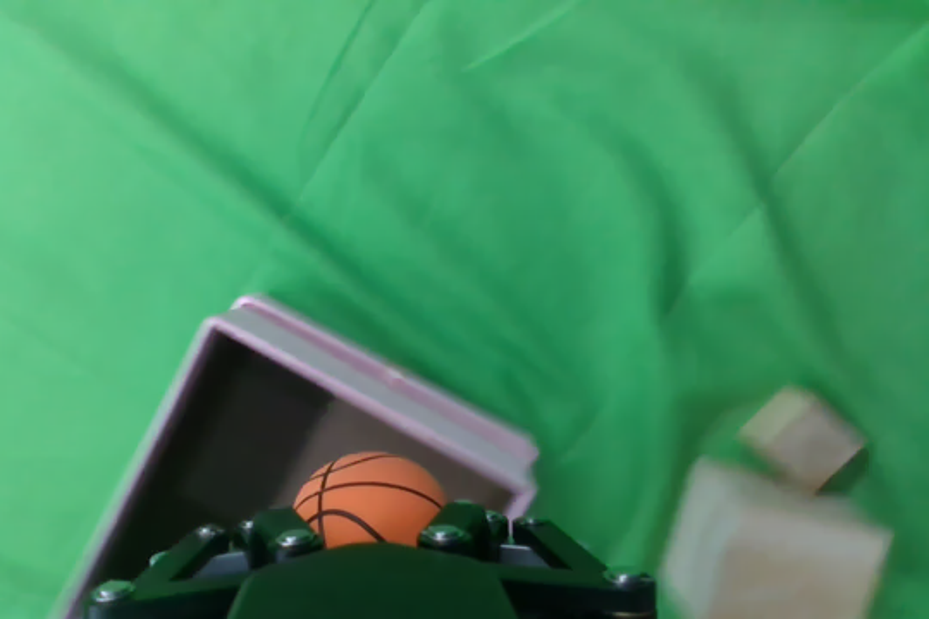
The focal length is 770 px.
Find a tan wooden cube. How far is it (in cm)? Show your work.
Pixel: (797, 432)
Edge pixels: (767, 404), (835, 472)
Apparent size = √((835 − 767)² + (472 − 404)²) = 96 px
Real size ≈ 4.2 cm
Distance = focal length × real size / apparent size = 770 × 4.2 / 96 = 33.7 cm
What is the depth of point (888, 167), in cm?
34.4
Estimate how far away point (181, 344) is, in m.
0.375
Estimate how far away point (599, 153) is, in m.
0.354
